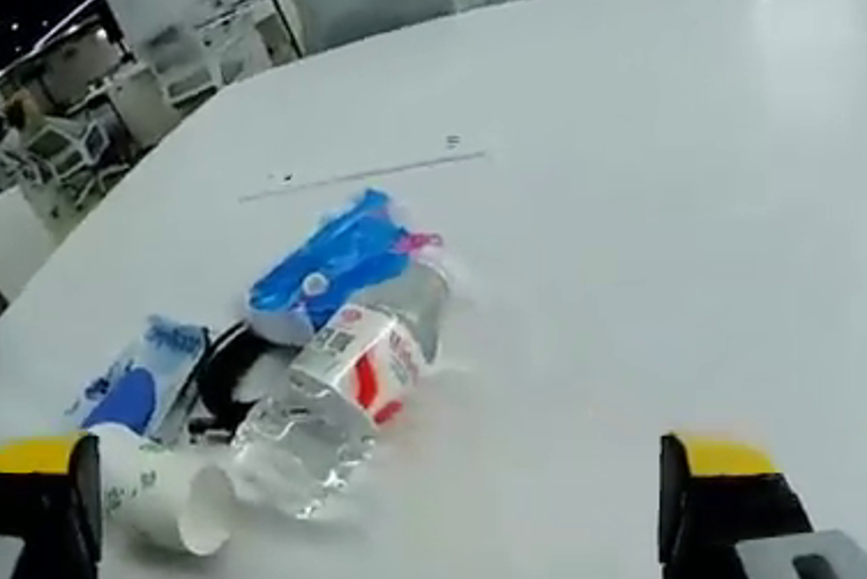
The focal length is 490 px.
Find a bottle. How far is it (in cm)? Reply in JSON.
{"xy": [305, 439], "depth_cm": 23.1}
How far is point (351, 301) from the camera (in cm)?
29.0
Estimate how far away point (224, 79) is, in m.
3.212
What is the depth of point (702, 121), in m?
0.375
